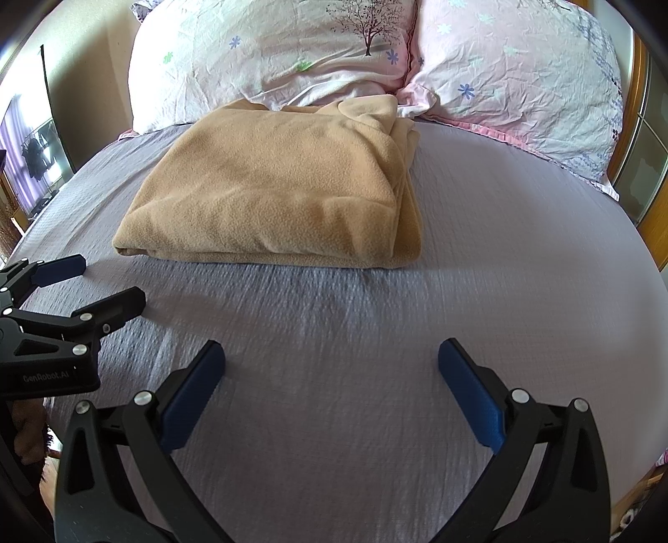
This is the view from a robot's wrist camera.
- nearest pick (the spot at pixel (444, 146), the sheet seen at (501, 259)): The sheet seen at (501, 259)
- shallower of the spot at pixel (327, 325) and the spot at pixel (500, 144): The spot at pixel (327, 325)
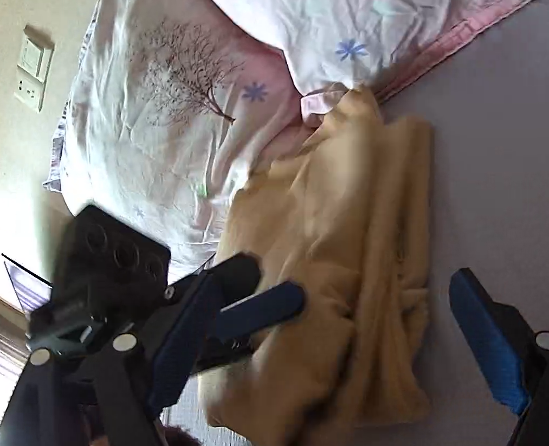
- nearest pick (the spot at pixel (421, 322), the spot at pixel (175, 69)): The spot at pixel (421, 322)
